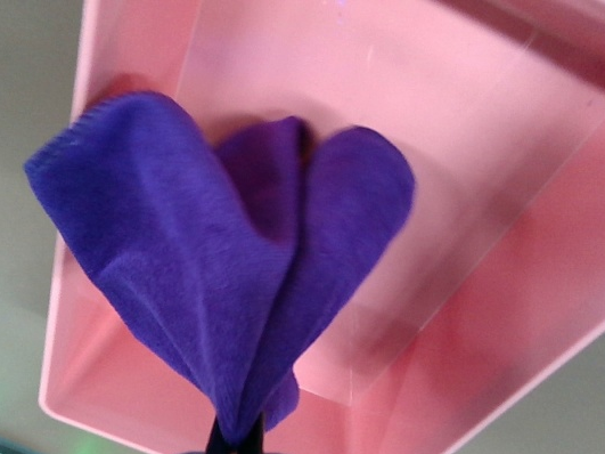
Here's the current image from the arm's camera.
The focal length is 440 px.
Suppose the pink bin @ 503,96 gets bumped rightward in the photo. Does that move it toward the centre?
no
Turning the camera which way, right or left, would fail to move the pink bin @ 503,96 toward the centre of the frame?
left
